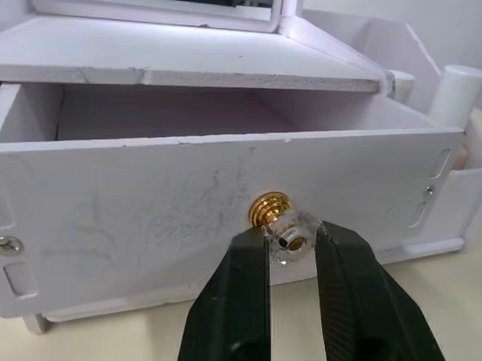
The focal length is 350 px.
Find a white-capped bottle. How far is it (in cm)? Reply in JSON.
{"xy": [456, 88], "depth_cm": 20.6}
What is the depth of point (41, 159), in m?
0.072
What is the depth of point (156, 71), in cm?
11.8
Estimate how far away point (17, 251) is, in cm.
8.4
